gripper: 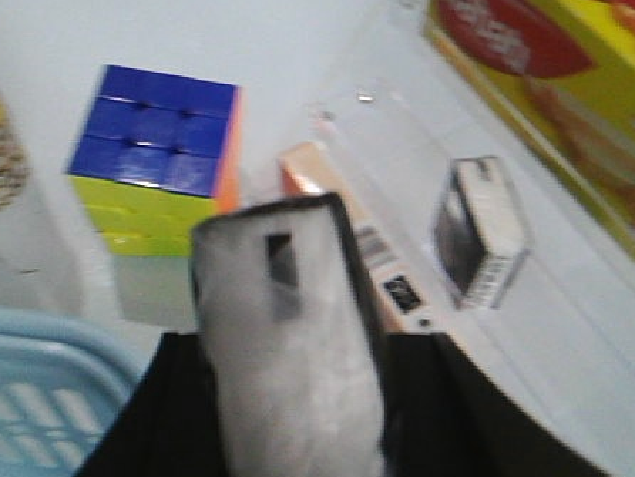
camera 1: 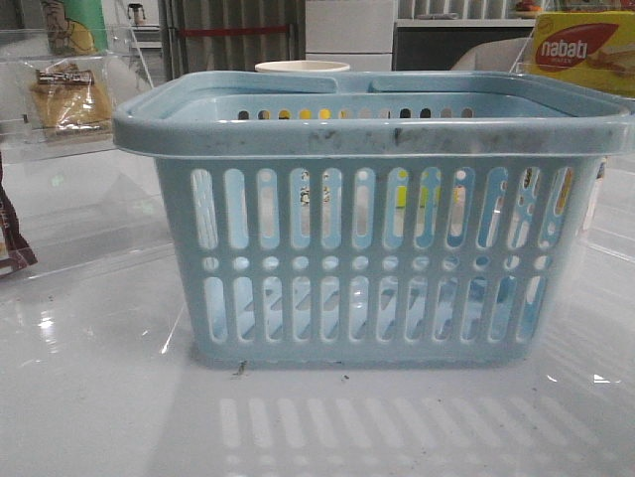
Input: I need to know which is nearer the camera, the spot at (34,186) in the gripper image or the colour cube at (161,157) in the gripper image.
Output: the colour cube at (161,157) in the gripper image
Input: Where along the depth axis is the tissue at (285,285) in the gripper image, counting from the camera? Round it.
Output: 10 cm
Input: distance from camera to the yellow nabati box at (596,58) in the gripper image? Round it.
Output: 30 cm
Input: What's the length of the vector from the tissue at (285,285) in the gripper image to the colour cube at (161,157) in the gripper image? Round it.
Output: 33 cm
